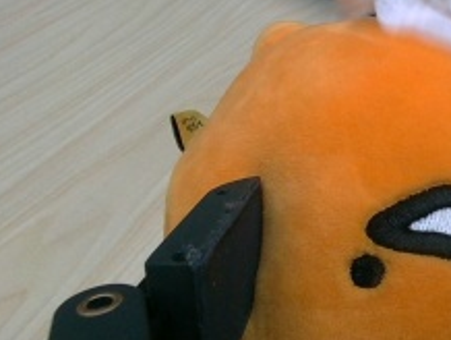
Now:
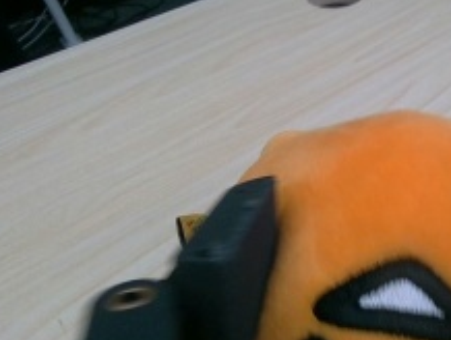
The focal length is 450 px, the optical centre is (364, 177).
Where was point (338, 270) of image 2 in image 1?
moved
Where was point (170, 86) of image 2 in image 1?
out of view
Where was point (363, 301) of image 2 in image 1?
moved
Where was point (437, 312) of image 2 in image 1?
moved
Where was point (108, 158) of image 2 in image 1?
out of view
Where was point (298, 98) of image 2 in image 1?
out of view
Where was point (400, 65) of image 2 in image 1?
[83, 10]
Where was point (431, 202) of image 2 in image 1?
moved
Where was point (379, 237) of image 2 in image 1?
moved
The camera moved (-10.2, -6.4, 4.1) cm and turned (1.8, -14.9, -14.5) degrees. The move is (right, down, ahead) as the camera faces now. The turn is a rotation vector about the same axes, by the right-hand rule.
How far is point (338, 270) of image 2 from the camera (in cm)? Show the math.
In image 1: it moved, so can't triangulate
Depth ≈ 8.4 cm
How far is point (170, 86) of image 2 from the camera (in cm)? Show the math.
In image 1: out of view, so can't triangulate
Depth ≈ 30.6 cm
